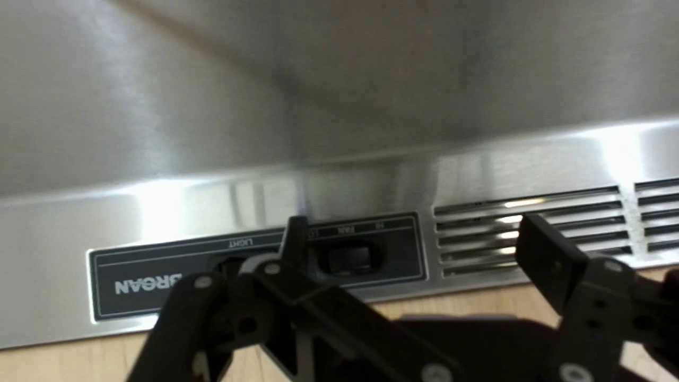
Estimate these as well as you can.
### Along the viewing direction, how far away is the fan switch in centimetres?
16.5

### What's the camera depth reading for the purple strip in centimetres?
Purple strip not found.

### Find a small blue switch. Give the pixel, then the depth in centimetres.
Not in the image.

